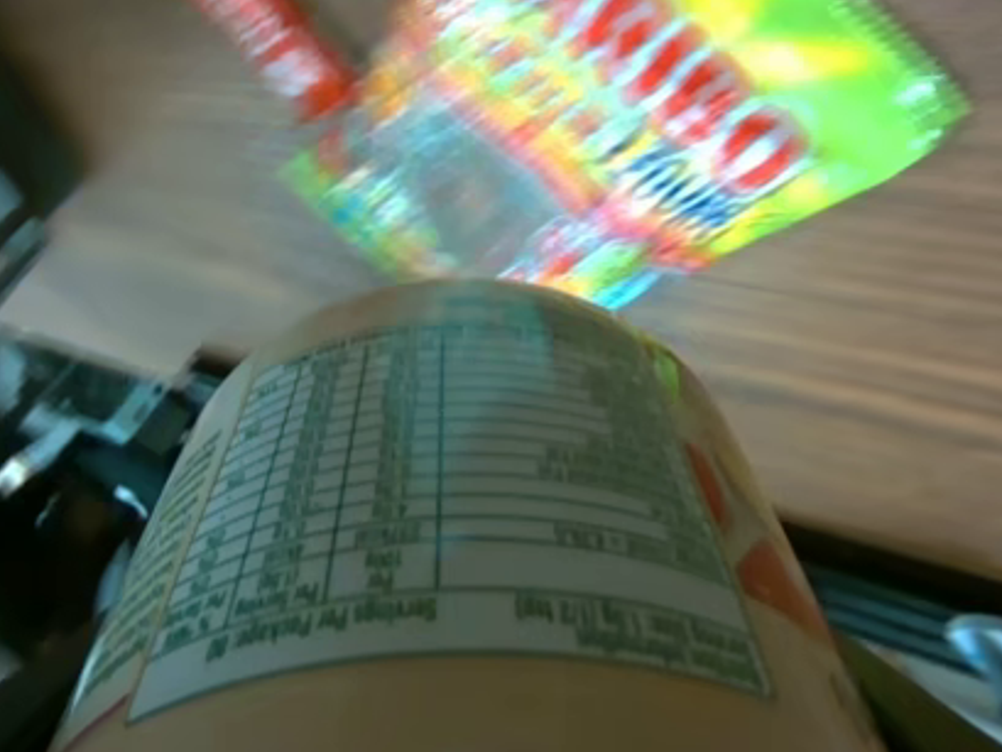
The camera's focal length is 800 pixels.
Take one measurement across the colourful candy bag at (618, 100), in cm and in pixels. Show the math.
True size ≈ 17.3 cm
Endpoints: (361, 100), (961, 100)
Size in pixels = 961 - 361 = 600 px
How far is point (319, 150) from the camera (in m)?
0.297
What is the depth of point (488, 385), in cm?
8.6
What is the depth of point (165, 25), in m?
0.319
